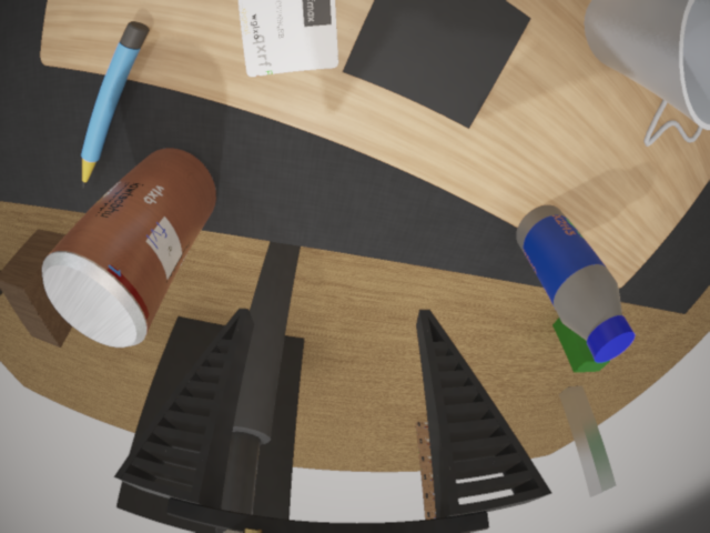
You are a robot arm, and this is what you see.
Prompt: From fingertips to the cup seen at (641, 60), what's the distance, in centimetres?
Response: 20.2 centimetres

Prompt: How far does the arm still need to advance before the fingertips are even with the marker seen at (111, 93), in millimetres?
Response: 97 millimetres

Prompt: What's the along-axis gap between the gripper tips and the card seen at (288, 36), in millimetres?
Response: 112 millimetres

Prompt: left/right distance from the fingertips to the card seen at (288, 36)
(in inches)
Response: left 1.1 inches

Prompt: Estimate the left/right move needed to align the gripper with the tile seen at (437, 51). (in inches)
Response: right 2.2 inches

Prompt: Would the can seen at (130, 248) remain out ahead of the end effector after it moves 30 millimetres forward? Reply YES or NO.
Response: NO

